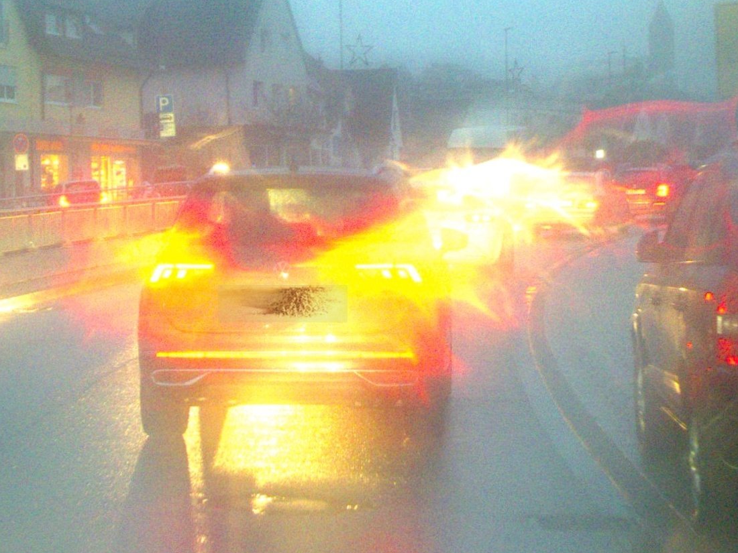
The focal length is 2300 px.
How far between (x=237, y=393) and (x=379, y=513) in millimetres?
1956

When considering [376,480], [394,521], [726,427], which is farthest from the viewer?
[376,480]

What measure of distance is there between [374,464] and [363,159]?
1664 millimetres

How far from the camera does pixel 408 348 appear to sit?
12636 mm

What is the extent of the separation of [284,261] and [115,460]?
4.72 ft

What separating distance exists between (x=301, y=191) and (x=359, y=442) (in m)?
1.45

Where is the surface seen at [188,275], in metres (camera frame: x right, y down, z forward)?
(-1.00, 0.00, 12.73)

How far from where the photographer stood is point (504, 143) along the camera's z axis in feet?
214

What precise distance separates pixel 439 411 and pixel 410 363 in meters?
0.33

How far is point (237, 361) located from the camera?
12610 millimetres

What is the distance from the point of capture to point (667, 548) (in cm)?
1000

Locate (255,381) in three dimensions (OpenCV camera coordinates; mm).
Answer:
(-620, 572, 12640)

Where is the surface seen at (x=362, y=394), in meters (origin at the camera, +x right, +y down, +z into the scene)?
(-0.04, 0.64, 12.60)

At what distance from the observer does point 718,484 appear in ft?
32.0

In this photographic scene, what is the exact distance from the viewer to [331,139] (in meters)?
12.7

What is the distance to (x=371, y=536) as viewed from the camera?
1014 cm

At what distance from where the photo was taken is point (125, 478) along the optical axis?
12455mm

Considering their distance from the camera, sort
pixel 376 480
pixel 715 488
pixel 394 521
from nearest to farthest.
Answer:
pixel 715 488 < pixel 394 521 < pixel 376 480

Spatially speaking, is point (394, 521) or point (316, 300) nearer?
point (394, 521)

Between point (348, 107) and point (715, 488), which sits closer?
point (715, 488)

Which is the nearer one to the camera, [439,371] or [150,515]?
[150,515]

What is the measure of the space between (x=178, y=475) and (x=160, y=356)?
0.66 meters

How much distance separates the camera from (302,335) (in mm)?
12666
